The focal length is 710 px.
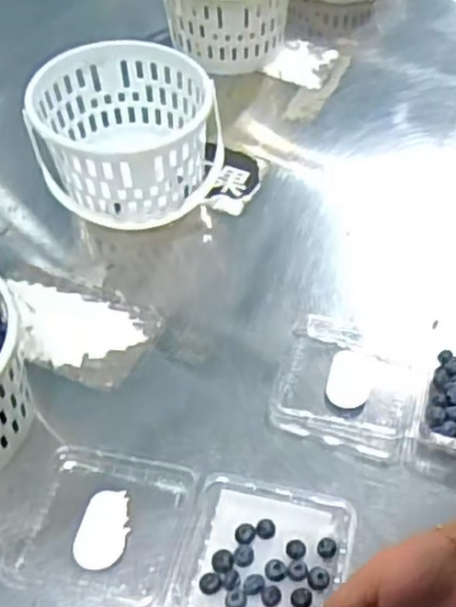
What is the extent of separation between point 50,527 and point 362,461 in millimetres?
261

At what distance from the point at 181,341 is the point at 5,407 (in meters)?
0.183

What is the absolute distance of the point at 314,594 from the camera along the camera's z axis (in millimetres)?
517

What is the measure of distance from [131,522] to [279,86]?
24.45 inches

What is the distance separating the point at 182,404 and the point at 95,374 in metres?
0.090

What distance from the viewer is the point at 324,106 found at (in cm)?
92.2

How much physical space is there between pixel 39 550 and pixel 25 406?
11.8cm

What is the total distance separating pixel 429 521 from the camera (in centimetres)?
57.0

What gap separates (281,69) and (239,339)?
1.500 feet

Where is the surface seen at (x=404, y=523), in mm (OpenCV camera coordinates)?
(145, 182, 565)

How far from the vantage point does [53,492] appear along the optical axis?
0.605m

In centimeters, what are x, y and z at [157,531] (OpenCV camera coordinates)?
(-5.4, 18.1, 56.9)

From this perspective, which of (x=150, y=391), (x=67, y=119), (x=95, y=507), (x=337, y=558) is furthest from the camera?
(x=67, y=119)

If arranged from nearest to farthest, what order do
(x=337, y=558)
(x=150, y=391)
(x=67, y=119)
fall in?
(x=337, y=558) < (x=150, y=391) < (x=67, y=119)

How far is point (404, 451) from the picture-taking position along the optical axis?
0.601m

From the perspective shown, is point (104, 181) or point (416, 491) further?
point (104, 181)

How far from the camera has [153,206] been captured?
30.87 inches

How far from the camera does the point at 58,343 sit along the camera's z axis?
0.703 metres

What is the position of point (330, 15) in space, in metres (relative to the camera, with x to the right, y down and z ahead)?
(0.160, -0.443, 1.102)

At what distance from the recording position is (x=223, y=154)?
84.7 cm

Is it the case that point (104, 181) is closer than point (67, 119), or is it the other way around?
point (104, 181)

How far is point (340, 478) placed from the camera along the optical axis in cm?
59.6
